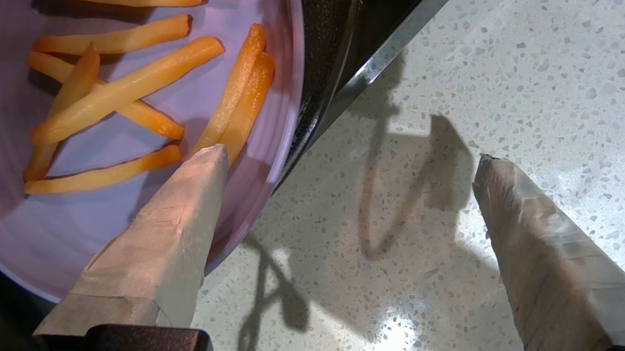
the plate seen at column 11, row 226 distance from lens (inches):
7
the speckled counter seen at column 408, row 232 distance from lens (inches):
7
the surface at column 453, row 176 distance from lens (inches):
7
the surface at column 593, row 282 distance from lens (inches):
3
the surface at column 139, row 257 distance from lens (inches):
3
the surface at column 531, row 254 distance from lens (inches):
3
